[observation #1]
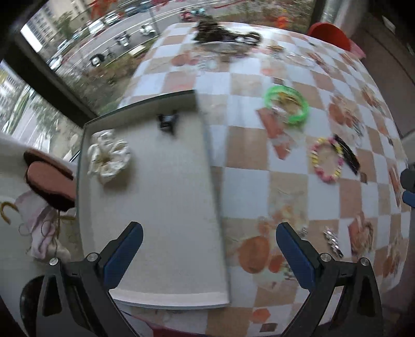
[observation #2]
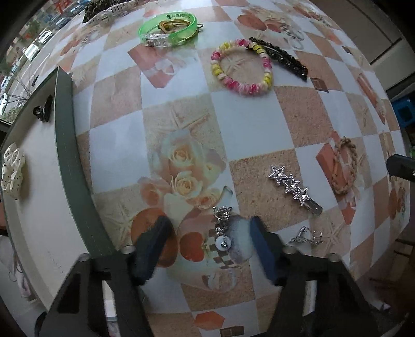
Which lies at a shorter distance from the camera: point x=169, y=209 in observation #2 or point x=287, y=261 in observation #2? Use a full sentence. Depth-wise, of point x=169, y=209 in observation #2 and point x=287, y=261 in observation #2, the nearer is point x=287, y=261 in observation #2.
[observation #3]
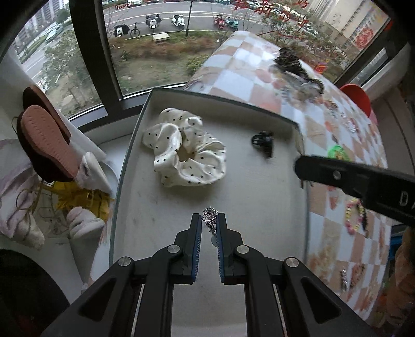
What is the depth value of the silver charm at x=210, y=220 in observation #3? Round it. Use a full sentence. The camera's distance to the silver charm at x=210, y=220 in observation #3 comes out to 13 cm.
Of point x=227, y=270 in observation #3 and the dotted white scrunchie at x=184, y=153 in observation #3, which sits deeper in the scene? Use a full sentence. Of point x=227, y=270 in observation #3 and the dotted white scrunchie at x=184, y=153 in observation #3, the more distant from the viewpoint is the dotted white scrunchie at x=184, y=153 in observation #3.
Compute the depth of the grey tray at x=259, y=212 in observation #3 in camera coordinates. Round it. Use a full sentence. The estimated depth of the grey tray at x=259, y=212 in observation #3 from the camera is 19 cm.
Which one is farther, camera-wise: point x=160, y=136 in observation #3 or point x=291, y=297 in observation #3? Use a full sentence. Of point x=160, y=136 in observation #3 and point x=291, y=297 in observation #3, the more remote from the camera is point x=160, y=136 in observation #3.
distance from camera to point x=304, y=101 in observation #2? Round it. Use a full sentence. Point x=304, y=101 in observation #2 appears at a camera distance of 14 cm.
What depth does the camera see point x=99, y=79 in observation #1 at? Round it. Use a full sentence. Point x=99, y=79 in observation #1 lies at roughly 139 cm from the camera.
